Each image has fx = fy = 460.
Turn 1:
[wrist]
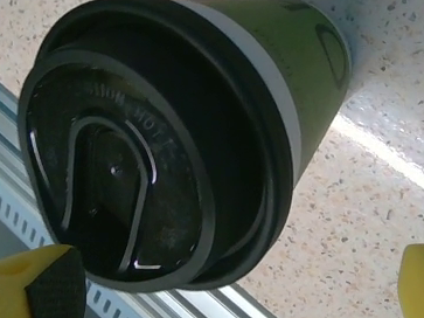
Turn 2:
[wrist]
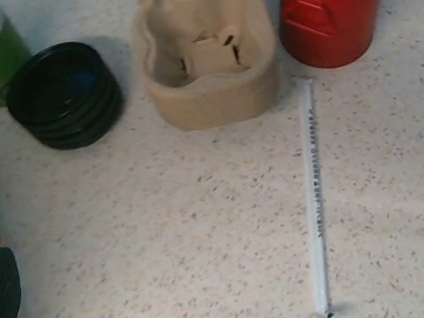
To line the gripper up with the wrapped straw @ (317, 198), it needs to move 6.7 centimeters right.
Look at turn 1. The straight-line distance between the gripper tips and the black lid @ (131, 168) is 4.4 centimeters.
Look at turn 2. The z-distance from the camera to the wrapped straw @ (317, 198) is 37.2 centimeters.
